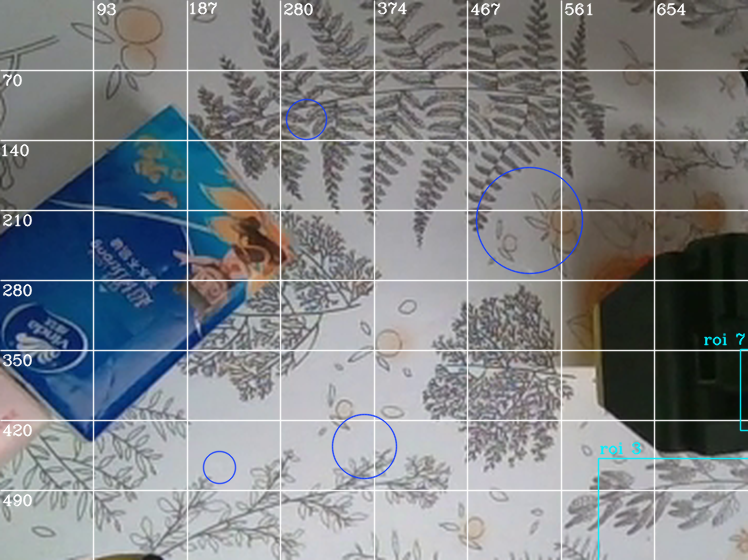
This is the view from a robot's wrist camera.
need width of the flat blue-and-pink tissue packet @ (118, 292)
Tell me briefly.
About 5 cm across.
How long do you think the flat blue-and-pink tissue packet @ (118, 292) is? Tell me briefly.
Approximately 7 cm.
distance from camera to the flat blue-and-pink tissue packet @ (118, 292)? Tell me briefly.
The flat blue-and-pink tissue packet @ (118, 292) sits about 20 cm away.
